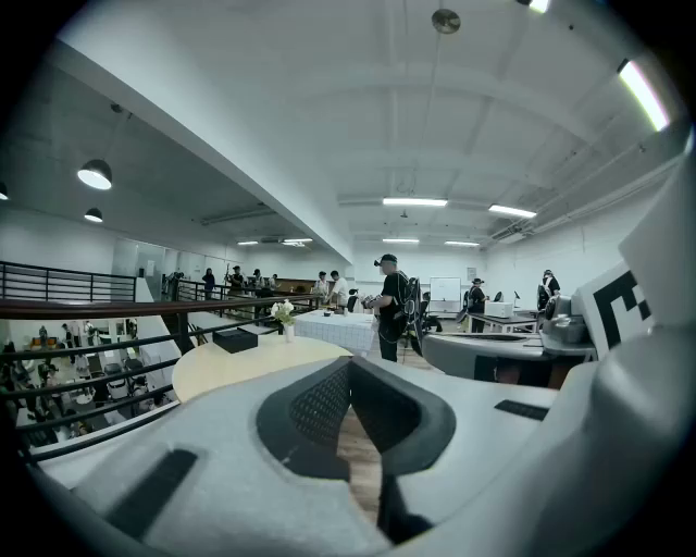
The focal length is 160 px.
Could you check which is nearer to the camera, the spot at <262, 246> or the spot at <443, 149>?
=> The spot at <443, 149>.
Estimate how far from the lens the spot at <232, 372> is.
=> 0.59 m.
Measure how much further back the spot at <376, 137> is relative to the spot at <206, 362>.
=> 1.47 m.
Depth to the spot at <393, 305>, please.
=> 1.83 m.
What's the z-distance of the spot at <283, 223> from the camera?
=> 5.11 m.
